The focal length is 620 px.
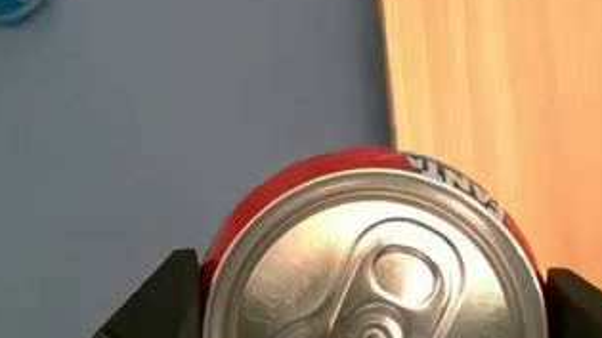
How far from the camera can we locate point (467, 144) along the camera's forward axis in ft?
1.05

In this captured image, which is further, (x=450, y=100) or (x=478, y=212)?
(x=450, y=100)

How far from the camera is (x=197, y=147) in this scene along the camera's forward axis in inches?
14.45

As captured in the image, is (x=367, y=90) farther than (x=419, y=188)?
Yes

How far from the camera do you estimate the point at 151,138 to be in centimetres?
36.8

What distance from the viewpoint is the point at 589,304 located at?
0.09m

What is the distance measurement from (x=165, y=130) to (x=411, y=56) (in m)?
0.15

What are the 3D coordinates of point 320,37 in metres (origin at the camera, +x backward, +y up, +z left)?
(-0.380, 0.079, -0.012)

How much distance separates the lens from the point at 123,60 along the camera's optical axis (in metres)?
0.38

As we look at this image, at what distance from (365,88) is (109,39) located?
0.15 metres

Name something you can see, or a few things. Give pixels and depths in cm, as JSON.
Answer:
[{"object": "shelf board", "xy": [576, 77], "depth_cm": 32.7}]

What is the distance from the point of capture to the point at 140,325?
3.09 inches

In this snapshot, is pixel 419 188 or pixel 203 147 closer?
pixel 419 188

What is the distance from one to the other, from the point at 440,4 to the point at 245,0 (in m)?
0.12

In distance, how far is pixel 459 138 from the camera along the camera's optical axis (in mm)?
319

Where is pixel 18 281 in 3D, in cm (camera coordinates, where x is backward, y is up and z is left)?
(-35.3, -6.4, 15.8)

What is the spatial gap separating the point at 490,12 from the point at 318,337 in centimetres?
27.7

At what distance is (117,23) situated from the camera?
1.245 feet
